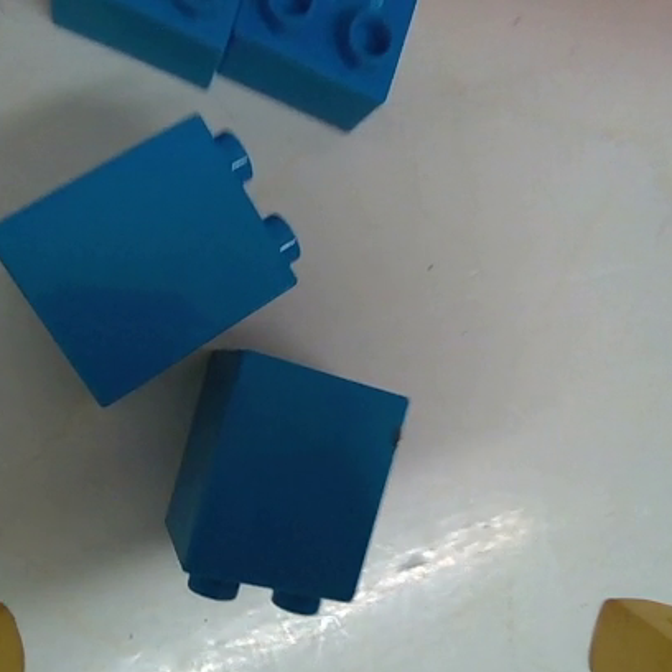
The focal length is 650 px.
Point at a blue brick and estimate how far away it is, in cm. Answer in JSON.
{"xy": [145, 256], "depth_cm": 10.1}
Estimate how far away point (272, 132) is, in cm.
13.7
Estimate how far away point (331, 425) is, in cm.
11.1
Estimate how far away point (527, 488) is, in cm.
16.1
